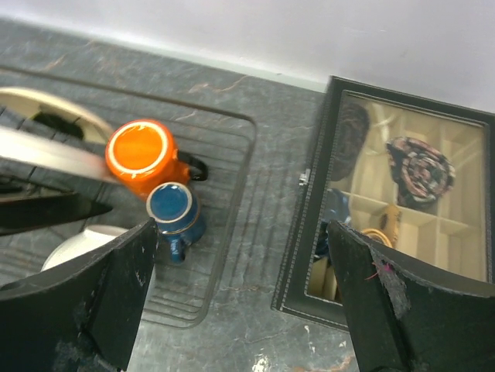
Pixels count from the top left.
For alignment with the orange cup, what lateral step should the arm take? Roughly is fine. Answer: Left: 118 mm.
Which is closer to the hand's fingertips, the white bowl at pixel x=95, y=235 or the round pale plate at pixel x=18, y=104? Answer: The white bowl.
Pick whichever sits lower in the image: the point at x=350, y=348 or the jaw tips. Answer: The point at x=350, y=348.
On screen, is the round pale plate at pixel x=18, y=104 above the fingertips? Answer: Yes.
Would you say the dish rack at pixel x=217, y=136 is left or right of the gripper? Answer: Left.
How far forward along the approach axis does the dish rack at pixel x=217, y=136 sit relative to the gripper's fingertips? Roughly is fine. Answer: 303 mm.
